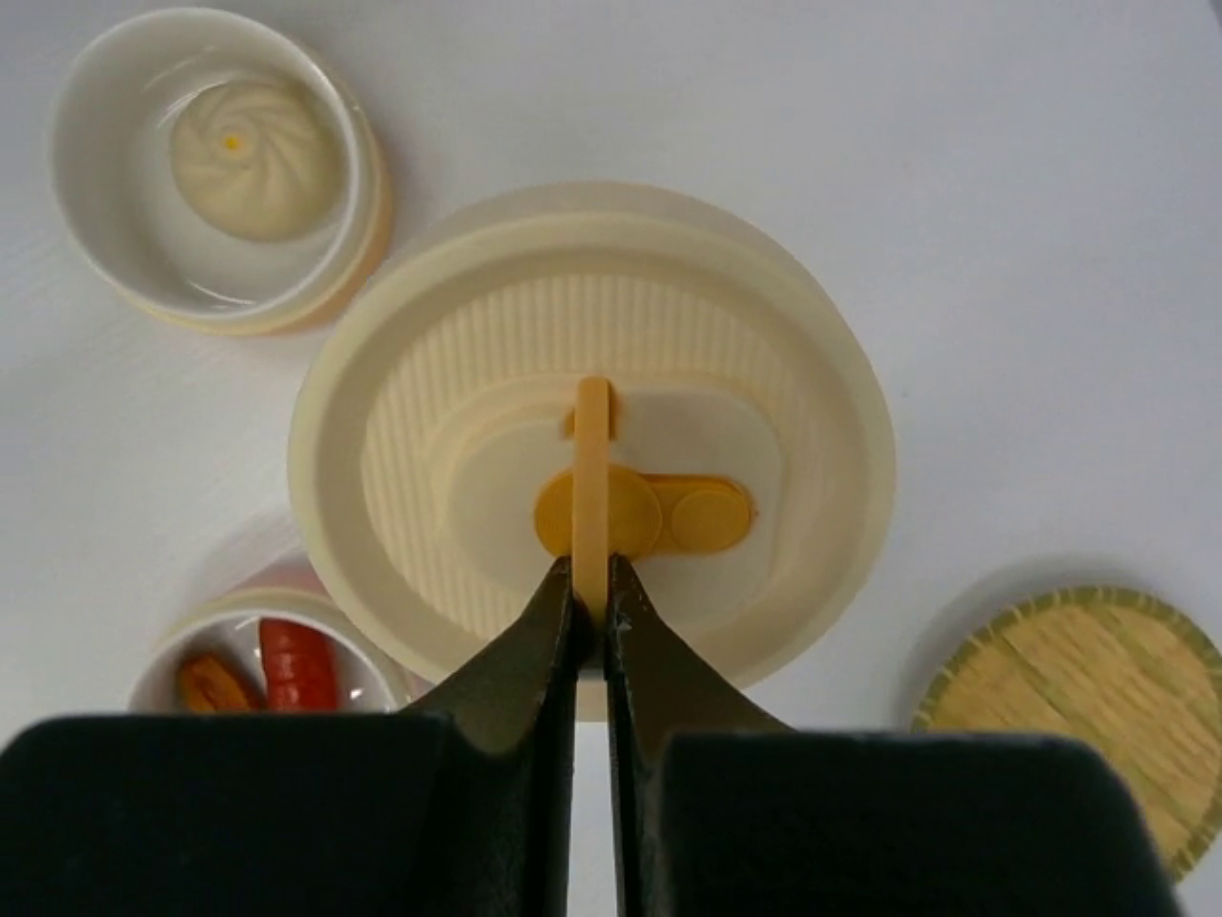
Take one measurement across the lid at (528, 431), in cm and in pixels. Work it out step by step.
Real size ≈ 11.2 cm
Endpoints: (293, 427), (890, 438)
Apparent size = √((890 − 293)² + (438 − 427)²) = 597 px
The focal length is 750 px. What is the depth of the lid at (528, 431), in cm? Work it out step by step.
Depth = focal length × real size ÷ apparent size = 750 × 11.2 ÷ 597 = 14.1 cm
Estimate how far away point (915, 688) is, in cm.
37.3
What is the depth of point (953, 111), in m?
0.346
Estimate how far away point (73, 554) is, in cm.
32.7
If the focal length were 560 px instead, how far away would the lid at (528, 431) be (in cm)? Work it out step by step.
Depth = focal length × real size ÷ apparent size = 560 × 11.2 ÷ 597 = 10.5 cm
